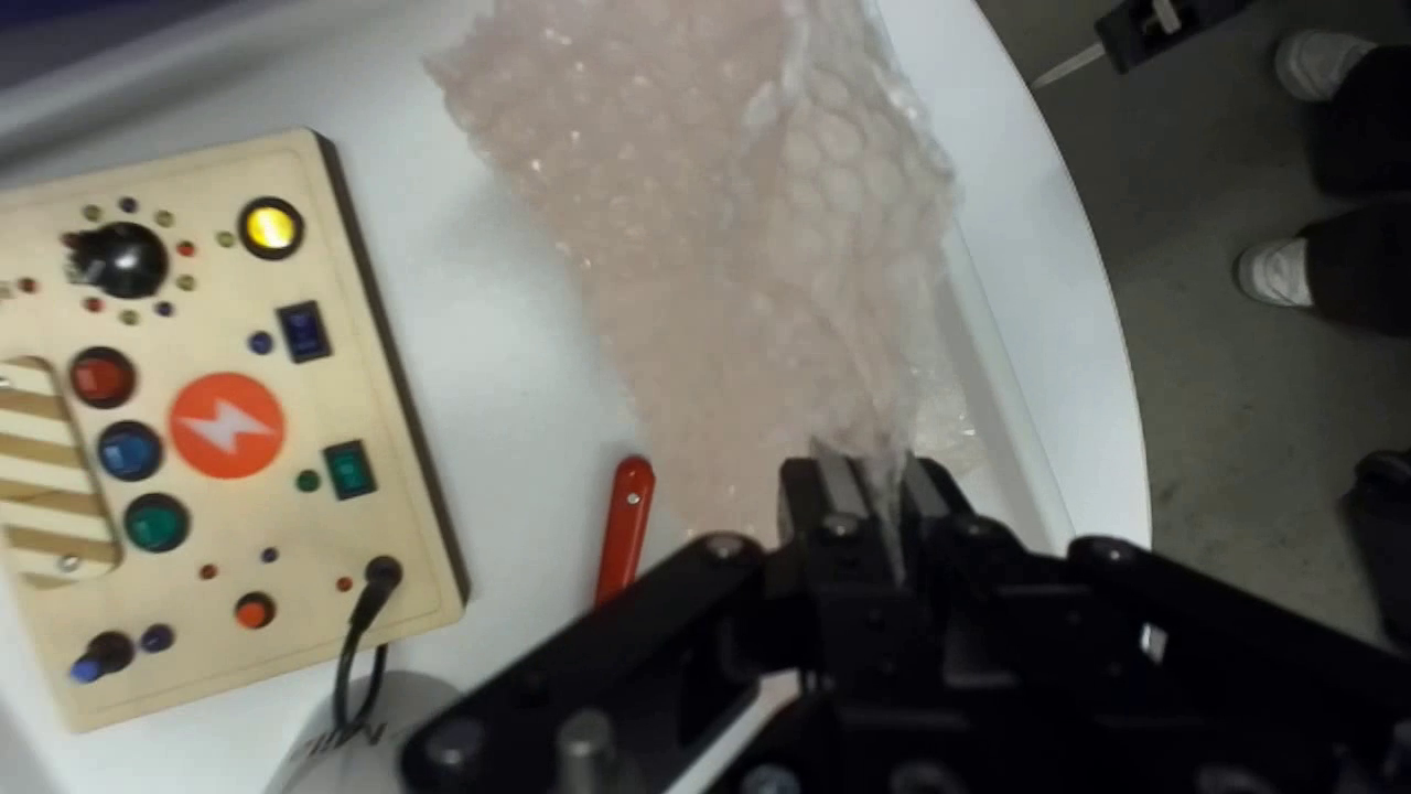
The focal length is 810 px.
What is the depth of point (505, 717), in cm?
8.7
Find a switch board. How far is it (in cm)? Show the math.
Position in the image: (219, 528)
Opposite edges: (117, 168), (268, 678)
Span in the image = sqrt((268 - 117)^2 + (678 - 168)^2) = 532 px
Actual span: about 20.4 cm
Distance = focal length * actual span / span in the image = 810 * 20.4 / 532 = 31.1 cm
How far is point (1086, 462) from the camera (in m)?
0.39
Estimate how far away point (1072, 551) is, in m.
0.13
